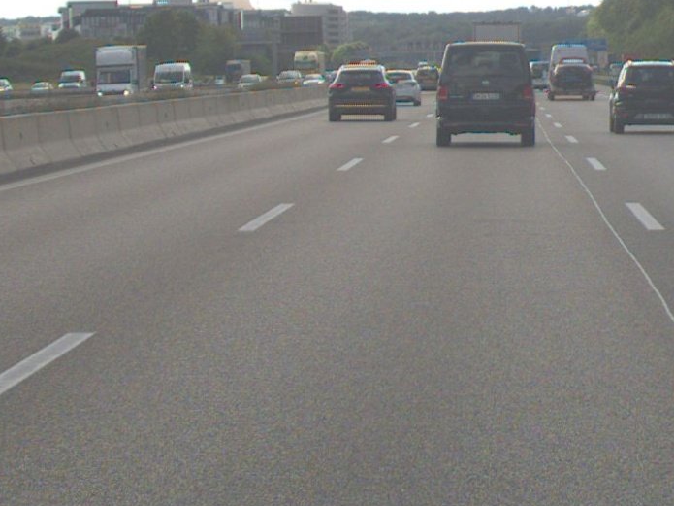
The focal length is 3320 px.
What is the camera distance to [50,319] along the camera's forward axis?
63.8ft

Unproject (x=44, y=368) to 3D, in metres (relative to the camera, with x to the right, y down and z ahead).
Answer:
(-1.42, 0.56, 16.30)

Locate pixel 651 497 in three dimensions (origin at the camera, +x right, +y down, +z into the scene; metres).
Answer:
(1.08, 0.83, 11.38)

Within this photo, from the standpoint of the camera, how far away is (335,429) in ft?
44.6

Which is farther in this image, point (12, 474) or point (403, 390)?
point (403, 390)

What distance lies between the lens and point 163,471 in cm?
1234

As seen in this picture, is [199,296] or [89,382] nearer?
[89,382]

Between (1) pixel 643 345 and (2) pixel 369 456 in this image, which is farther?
(1) pixel 643 345

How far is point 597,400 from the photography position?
14750 mm

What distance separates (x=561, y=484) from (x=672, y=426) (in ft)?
6.02

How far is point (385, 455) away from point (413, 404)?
183 cm

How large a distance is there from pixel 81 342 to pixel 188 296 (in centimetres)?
345

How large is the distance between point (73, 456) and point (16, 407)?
1.82m

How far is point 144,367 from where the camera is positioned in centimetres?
1645

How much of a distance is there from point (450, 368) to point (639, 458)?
3.54 m

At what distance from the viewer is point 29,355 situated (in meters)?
17.1

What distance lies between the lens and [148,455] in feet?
42.2

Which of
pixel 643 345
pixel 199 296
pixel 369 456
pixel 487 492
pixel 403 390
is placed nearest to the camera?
pixel 487 492

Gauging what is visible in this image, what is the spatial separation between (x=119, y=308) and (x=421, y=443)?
7293 millimetres

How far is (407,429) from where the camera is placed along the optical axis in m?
13.6

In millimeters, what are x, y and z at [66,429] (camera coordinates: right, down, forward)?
(-1098, 710, 13628)

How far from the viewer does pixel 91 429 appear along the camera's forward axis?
13.7m

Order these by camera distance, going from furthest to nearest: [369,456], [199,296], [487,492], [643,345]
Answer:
[199,296] → [643,345] → [369,456] → [487,492]
